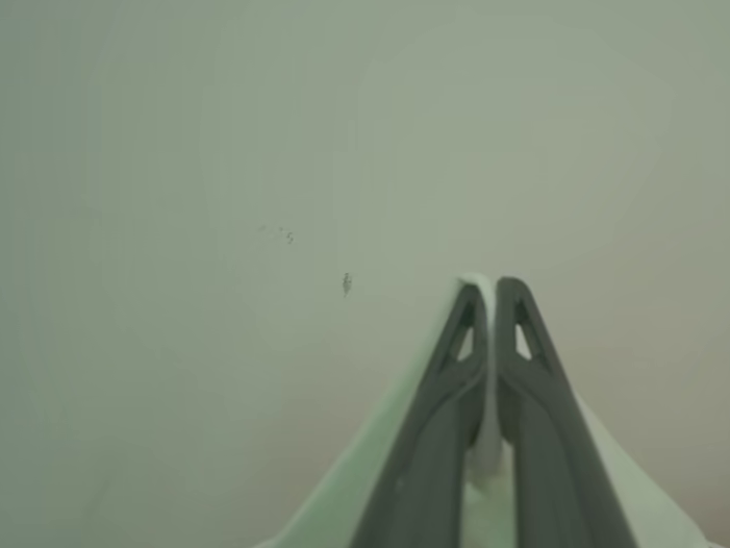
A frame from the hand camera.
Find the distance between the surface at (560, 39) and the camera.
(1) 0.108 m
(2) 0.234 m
2
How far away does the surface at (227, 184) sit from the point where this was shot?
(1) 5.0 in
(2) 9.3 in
2
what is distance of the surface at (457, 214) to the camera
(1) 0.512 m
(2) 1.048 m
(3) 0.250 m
3
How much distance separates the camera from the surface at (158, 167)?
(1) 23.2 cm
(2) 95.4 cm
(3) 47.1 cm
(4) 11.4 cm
1
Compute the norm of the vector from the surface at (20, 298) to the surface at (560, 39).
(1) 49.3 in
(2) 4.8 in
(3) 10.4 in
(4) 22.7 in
3
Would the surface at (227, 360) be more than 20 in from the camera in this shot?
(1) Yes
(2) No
2
